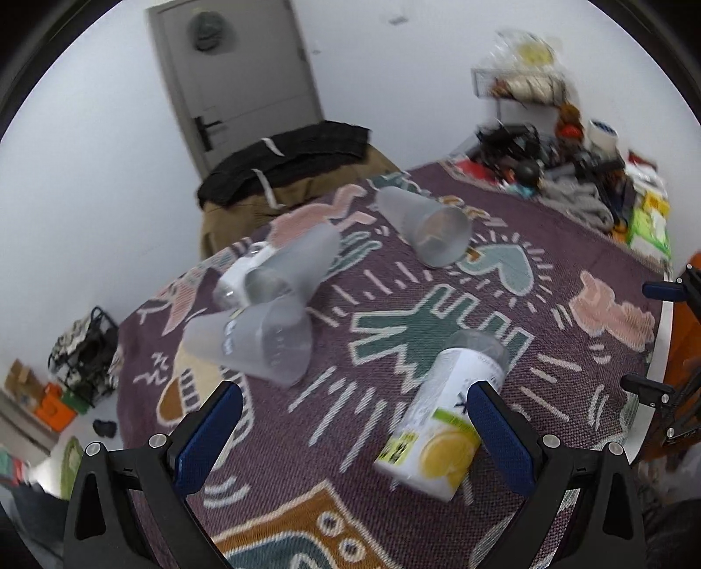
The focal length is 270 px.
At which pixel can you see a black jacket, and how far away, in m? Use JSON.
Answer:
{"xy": [285, 161], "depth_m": 0.621}

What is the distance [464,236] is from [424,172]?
1.044 feet

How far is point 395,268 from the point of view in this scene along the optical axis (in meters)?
0.368

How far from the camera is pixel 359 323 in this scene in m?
0.310

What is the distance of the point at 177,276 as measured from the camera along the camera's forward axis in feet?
4.930

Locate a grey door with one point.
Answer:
(236, 73)

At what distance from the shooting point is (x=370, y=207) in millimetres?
512

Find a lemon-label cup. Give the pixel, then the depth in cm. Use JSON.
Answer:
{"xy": [443, 416], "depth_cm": 15.8}

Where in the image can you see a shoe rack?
(83, 345)

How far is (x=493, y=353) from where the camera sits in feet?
0.600

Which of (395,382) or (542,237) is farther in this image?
(542,237)

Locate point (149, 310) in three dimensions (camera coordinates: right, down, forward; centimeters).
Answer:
(-36.8, 1.3, 38.6)

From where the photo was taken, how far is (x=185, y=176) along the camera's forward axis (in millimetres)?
1231

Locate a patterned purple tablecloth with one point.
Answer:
(591, 246)

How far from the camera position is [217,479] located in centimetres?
20.1

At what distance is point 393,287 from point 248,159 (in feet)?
1.804

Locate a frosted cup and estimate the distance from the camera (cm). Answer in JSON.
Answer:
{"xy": [259, 345], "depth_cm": 21.9}

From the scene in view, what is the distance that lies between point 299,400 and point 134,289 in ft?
5.759

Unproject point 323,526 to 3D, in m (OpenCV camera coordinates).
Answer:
(-0.024, 0.180, 0.162)

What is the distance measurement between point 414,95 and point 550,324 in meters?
1.142

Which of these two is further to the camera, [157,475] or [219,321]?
[219,321]

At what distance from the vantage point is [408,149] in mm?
1152

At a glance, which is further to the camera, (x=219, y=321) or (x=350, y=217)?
(x=350, y=217)
